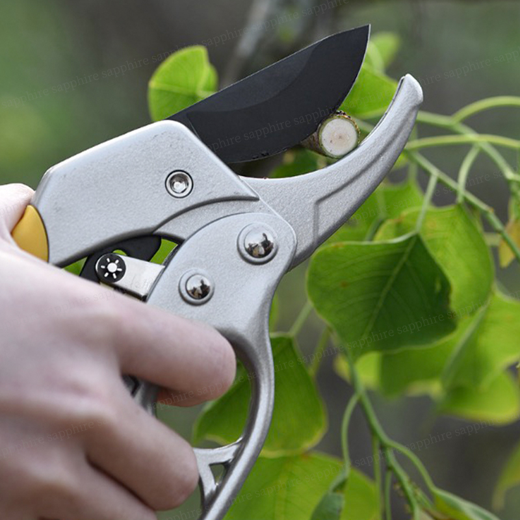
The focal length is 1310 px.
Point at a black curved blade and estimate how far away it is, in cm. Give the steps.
Position in the image: (279, 99)
Opposite edges: (205, 142), (367, 43)
Apparent size = sqrt((367 - 205)^2 + (142 - 43)^2) = 190 px
True size ≈ 5.0 cm
Distance from the camera = focal length * true size / apparent size = 1310 * 5.0 / 190 = 34.5 cm
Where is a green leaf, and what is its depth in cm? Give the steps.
Position in the image: (380, 294)
Opposite edges: (307, 276), (449, 310)
Apparent size = sqrt((449 - 307)^2 + (310 - 276)^2) = 146 px
True size ≈ 4.3 cm
Distance from the camera = focal length * true size / apparent size = 1310 * 4.3 / 146 = 38.6 cm
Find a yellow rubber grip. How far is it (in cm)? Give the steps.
Position in the image: (32, 234)
Opposite edges: (25, 208), (45, 261)
Apparent size = sqrt((45 - 25)^2 + (261 - 208)^2) = 57 px
True size ≈ 1.4 cm
Distance from the camera = focal length * true size / apparent size = 1310 * 1.4 / 57 = 32.2 cm
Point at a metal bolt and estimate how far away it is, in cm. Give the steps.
Position in the image: (257, 243)
Opposite edges: (246, 227), (270, 259)
Apparent size = sqrt((270 - 246)^2 + (259 - 227)^2) = 40 px
True size ≈ 1.0 cm
Distance from the camera = focal length * true size / apparent size = 1310 * 1.0 / 40 = 32.8 cm
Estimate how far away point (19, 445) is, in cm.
29.3
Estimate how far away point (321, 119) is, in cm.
34.3
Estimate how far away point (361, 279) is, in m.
0.389
